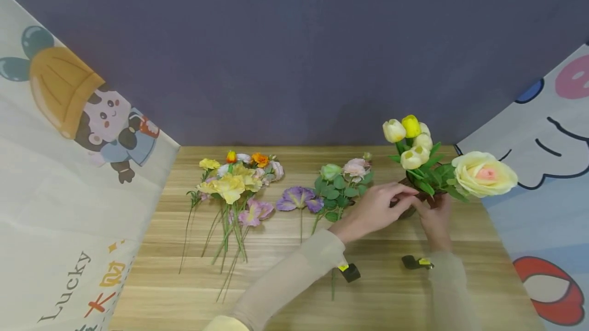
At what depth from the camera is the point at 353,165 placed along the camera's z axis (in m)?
0.640

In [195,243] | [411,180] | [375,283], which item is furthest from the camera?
[195,243]

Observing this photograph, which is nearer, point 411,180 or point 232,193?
point 411,180

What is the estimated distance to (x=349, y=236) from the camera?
0.375 meters

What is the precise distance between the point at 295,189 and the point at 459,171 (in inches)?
16.03

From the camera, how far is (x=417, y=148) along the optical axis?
377 mm

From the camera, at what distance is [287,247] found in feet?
1.952

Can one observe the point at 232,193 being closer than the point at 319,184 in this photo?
Yes

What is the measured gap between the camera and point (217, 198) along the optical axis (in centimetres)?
66.6

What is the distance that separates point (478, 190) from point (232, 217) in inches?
22.10

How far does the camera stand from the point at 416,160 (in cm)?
35.3

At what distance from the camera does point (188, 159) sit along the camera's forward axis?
29.98 inches

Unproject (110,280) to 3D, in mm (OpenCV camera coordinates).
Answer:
(-444, 313, 527)

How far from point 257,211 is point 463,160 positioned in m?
0.487

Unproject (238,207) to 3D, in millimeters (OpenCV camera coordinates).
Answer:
(-162, 140, 651)

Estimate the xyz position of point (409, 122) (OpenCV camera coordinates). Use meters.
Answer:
(0.215, -0.087, 0.393)

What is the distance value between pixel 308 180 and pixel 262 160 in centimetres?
17.2

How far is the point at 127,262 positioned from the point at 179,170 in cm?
32.5

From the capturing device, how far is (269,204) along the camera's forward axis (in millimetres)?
661

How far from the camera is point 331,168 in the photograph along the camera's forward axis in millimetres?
664

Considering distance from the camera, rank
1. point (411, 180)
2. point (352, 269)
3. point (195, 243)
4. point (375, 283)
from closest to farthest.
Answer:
point (352, 269) < point (411, 180) < point (375, 283) < point (195, 243)

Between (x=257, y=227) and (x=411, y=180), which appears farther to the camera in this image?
(x=257, y=227)

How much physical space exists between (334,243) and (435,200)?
0.319 meters
